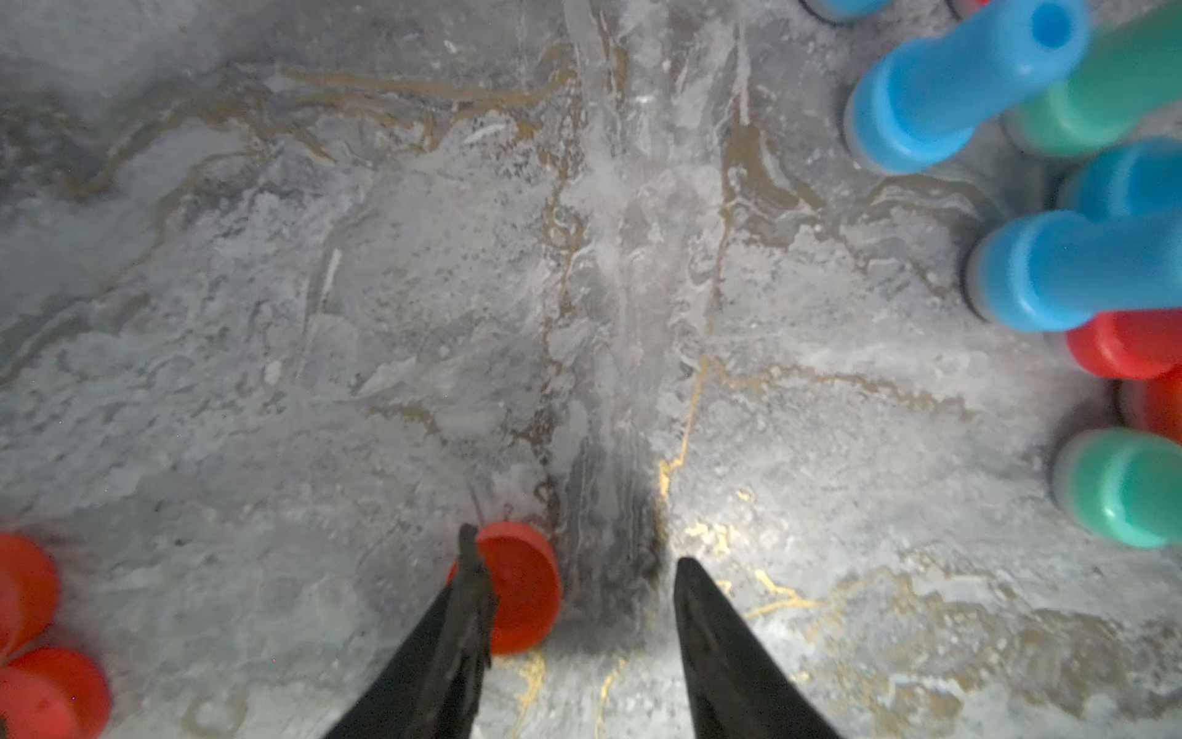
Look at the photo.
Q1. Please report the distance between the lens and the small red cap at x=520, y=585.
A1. approximately 95 mm

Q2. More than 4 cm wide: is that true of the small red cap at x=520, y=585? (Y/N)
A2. N

